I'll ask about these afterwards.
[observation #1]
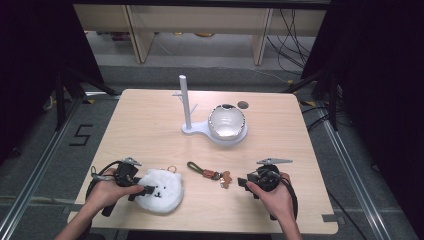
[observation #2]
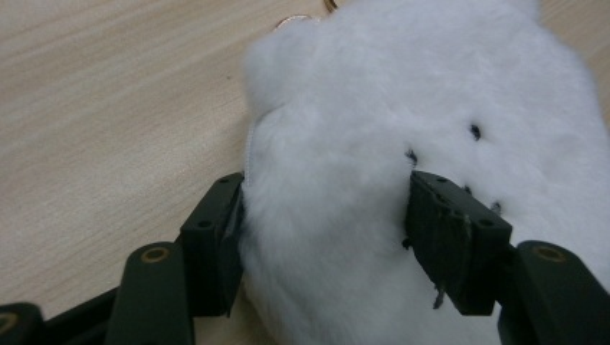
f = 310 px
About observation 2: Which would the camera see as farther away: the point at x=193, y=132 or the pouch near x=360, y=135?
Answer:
The point at x=193, y=132
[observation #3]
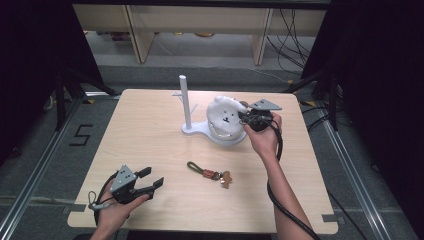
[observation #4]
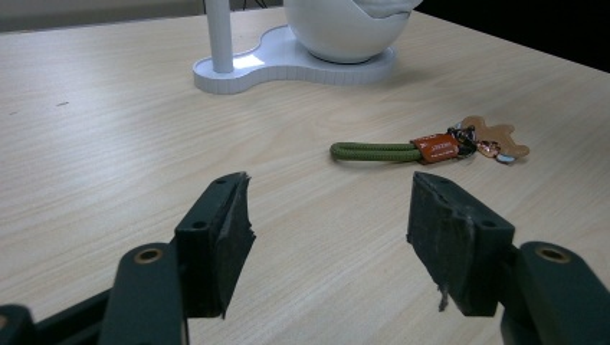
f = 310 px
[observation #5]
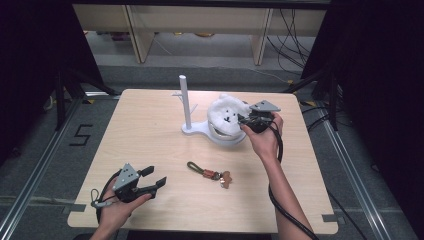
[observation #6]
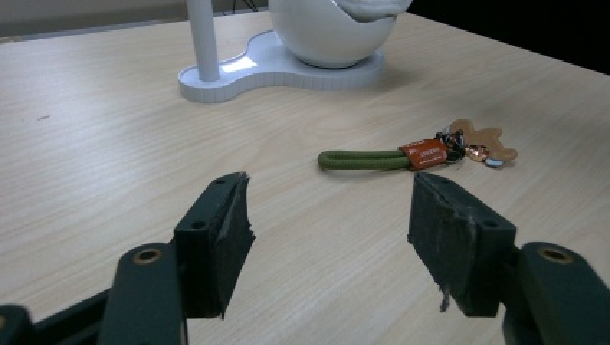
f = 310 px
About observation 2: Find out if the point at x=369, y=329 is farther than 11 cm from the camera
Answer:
Nope
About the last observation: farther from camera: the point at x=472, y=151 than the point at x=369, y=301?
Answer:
Yep
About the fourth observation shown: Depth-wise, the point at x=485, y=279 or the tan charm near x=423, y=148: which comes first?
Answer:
The point at x=485, y=279
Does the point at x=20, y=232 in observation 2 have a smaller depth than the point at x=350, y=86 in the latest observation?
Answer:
Yep
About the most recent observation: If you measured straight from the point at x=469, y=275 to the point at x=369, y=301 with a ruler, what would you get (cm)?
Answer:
9.4 cm
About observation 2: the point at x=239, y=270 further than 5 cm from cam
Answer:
Yep
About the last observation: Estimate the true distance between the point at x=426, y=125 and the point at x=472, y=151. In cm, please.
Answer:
5.1 cm
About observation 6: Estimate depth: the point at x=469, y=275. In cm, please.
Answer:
7.1 cm
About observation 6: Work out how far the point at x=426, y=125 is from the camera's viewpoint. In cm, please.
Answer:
29.0 cm
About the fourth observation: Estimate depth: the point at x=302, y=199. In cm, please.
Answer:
20.0 cm
